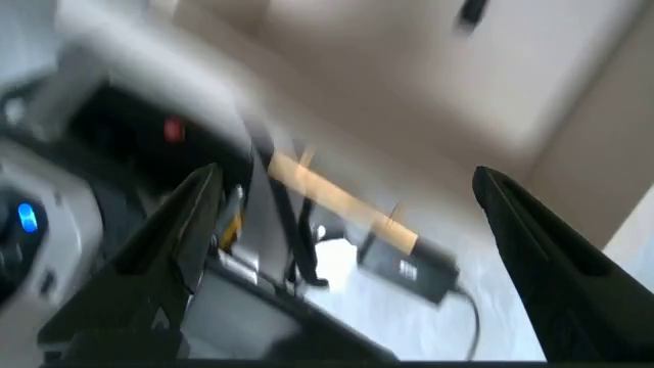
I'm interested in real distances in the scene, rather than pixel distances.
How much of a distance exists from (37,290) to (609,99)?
538 mm

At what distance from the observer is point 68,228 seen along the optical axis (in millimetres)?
284

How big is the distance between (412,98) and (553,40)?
156mm

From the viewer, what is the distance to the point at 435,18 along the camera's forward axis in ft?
1.149

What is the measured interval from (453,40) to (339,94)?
13.3 centimetres

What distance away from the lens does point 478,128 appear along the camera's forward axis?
36.8cm

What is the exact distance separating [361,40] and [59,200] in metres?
0.324

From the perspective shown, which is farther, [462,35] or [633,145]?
[462,35]

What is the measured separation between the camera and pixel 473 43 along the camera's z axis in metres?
0.353

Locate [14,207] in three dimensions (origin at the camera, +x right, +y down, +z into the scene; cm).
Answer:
(-27.0, 2.1, 28.8)

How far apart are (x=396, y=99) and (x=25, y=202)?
0.365 metres

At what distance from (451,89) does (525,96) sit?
0.081 meters

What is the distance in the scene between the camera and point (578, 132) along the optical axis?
322 mm

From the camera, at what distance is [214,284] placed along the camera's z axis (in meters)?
0.271

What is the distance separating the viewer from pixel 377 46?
0.358 metres

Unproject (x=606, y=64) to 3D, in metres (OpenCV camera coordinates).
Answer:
(0.281, -0.118, 0.330)

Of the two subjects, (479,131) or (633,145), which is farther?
(479,131)

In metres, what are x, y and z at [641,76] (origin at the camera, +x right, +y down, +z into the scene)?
(0.268, -0.091, 0.281)

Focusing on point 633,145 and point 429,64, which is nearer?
point 633,145

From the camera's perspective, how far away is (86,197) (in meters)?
0.294

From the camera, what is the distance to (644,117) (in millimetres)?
260
